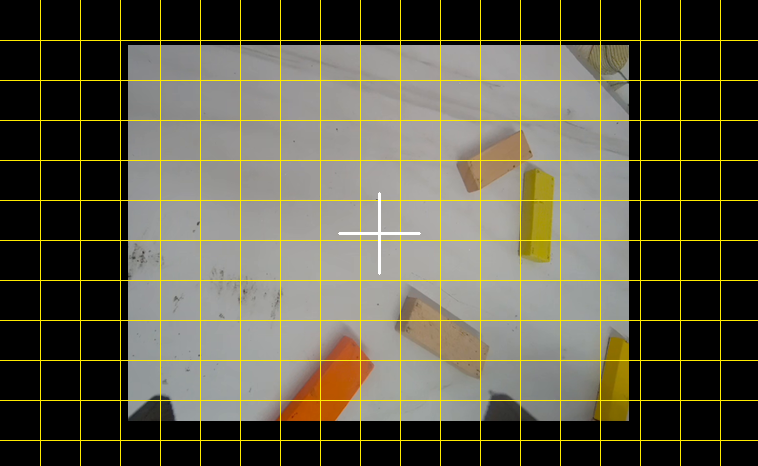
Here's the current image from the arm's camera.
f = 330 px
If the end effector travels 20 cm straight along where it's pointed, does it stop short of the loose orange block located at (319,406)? nope
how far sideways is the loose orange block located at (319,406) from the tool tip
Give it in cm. 0.8 left
